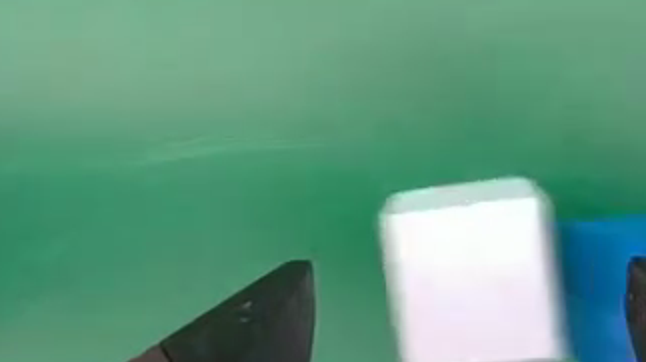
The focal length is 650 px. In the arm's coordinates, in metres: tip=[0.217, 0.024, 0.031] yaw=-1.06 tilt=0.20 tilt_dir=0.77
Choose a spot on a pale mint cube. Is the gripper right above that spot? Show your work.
Pale mint cube: pixel (467, 275)
Going straight down, the gripper lands at: (465, 278)
Offset right in the picture ≈ 0.000 m
Offset up in the picture ≈ 0.001 m
Picture right, in the arm's axes = (cos(yaw), sin(yaw)) = (cos(-1.06), sin(-1.06)) = (0.489, -0.872)
Picture up, in the arm's axes = (-sin(yaw), cos(yaw)) = (0.872, 0.489)
Move = offset right · picture right + offset up · picture up = 0.000 · (0.489, -0.872) + 0.001 · (0.872, 0.489) = (0.001, 0.000) m
New position = tip + move = (0.217, 0.024) + (0.001, 0.000) = (0.218, 0.024) m
Distance to move = √(0.001² + 0.000²) = 0.001 m
Lined up (within 0.02 m)? 0.001 < 0.02, so yes
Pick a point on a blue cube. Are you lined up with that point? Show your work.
Blue cube: pixel (605, 269)
Going straight down, the gripper lands at: (465, 278)
Offset right in the picture ≈ 0.027 m
Offset up in the picture ≈ 0.000 m
Picture right, in the arm's axes = (cos(yaw), sin(yaw)) = (cos(-1.06), sin(-1.06)) = (0.489, -0.872)
Picture up, in the arm's axes = (-sin(yaw), cos(yaw)) = (0.872, 0.489)
Move = offset right · picture right + offset up · picture up = 0.027 · (0.489, -0.872) + 0.000 · (0.872, 0.489) = (0.013, -0.024) m
New position = tip + move = (0.217, 0.024) + (0.013, -0.024) = (0.230, 0.000) m
Distance to move = √(0.013² + (-0.024)²) = 0.027 m
Lined up (within 0.02 m)? 0.027 ≥ 0.02, so no
